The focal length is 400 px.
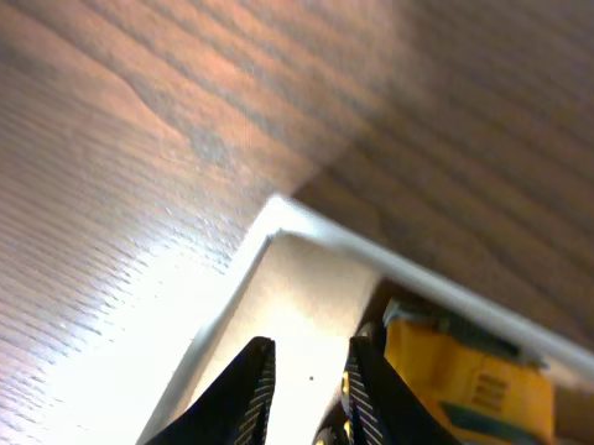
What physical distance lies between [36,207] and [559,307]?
21.3cm

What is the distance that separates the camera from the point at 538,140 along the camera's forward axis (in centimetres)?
15.8

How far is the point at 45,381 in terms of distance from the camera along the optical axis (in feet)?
0.53

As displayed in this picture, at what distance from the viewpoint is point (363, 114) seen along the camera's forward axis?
0.515 ft

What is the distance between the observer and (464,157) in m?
0.16

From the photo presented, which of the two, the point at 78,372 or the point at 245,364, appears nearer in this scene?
the point at 245,364

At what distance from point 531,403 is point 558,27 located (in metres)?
0.14

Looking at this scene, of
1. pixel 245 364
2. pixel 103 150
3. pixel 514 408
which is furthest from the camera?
pixel 103 150

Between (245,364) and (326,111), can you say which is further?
(326,111)

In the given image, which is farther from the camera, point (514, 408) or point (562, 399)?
point (562, 399)

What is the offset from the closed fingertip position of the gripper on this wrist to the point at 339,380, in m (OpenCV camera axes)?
(0.014, 0.029, 0.066)

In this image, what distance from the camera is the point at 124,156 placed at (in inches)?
6.17

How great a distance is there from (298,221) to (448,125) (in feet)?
0.23

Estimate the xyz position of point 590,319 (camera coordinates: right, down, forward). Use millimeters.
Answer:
(122, 40, 162)

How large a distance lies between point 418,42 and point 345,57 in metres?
0.03

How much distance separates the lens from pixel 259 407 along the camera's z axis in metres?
0.09

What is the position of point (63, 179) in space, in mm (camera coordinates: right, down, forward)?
(-90, -17, 157)

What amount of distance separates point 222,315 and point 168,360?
0.03 meters

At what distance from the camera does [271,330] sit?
15.9 cm

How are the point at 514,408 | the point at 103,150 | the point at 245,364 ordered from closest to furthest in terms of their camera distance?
the point at 245,364 < the point at 514,408 < the point at 103,150

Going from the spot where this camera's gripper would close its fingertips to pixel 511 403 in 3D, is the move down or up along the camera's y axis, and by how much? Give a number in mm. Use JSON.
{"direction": "down", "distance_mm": 19}

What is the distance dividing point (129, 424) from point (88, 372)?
0.087ft

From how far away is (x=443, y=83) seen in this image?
0.514 ft

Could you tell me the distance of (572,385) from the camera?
161 mm

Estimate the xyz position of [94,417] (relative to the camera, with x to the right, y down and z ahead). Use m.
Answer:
(-0.080, 0.077, 0.161)

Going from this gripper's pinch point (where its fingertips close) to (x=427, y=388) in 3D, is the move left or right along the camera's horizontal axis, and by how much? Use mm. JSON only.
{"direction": "right", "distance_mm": 36}

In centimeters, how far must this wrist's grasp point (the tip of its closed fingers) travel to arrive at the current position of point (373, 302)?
7.0
